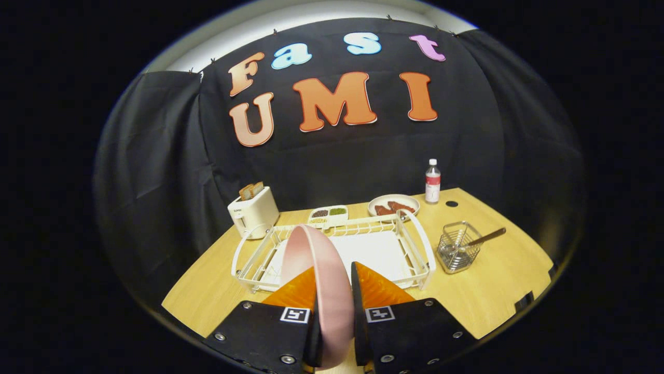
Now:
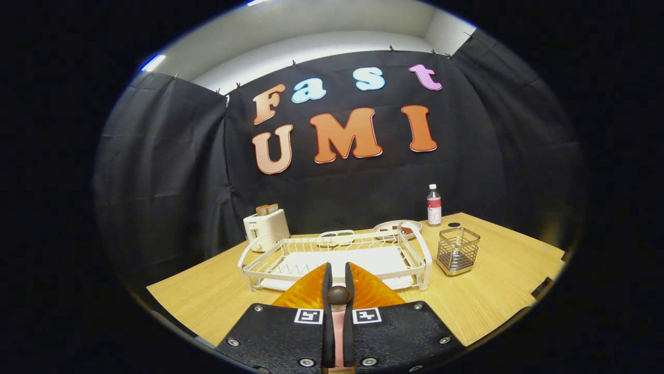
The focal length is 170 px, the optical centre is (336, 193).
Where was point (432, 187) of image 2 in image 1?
[432, 162]
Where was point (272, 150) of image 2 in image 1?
[252, 121]
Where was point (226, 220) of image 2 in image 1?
[212, 202]
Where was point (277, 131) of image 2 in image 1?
[256, 100]
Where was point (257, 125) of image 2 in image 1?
[234, 97]
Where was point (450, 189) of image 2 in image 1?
[448, 160]
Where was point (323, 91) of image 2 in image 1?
[309, 55]
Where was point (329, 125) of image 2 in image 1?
[316, 91]
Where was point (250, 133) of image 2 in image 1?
[226, 105]
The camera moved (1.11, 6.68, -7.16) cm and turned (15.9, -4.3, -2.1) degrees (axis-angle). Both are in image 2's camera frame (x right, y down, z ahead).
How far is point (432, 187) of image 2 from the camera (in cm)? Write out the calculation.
Same point in image 1: (432, 162)
Lens distortion: too large to triangulate
Estimated depth ~ 59.7 cm
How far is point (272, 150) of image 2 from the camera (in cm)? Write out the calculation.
Same point in image 1: (252, 121)
Lens distortion: too large to triangulate
Estimated depth ~ 88.2 cm
